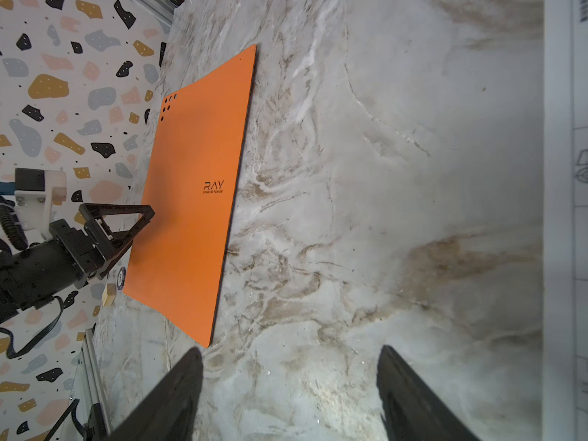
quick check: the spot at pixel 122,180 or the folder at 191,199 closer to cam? the folder at 191,199
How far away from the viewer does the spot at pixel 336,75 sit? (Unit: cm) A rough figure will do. about 19 centimeters
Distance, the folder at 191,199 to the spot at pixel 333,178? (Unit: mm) about 208 millimeters
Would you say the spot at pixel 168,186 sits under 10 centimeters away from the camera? nope
